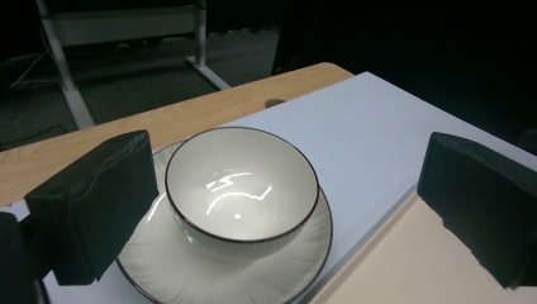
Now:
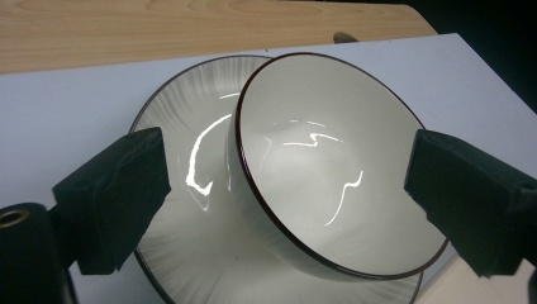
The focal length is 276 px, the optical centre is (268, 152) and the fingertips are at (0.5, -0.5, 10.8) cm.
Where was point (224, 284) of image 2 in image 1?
[191, 288]
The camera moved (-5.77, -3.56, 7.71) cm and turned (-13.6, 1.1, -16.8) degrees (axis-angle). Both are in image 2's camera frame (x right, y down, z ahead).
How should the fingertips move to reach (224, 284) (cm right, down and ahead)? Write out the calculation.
In image 1: (191, 288)
Lens distortion: small
With the camera's turn undone = (191, 288) rotated by (13.6, -1.1, 16.8) degrees = (166, 189)
Parallax in y = 189 - 284 = -95 px
Pixels from centre = 189 - 152 = 37 px
Depth = (focal length × move down - pixels from centre × move ahead) / parallax = (276 × (-3.56) - 37 × 7.71) / (-95) = (-982.56 - 285.27) / (-95) = -1267.83 / (-95) = 13.3 cm
Right of the camera = (x - centre x) × depth / focal length = (224 - 268) × 13.3 / 276 = -2.1 cm
Down from the camera = (y - centre y) × depth / focal length = (284 - 152) × 13.3 / 276 = 6.4 cm
Offset = (right, down, depth) - fingertips = (-2.1, 6.4, 13.3) - (0.5, -0.5, 10.8) = (-2.6, 6.9, 2.5) cm
If I closed now, would that point be between the fingertips? no
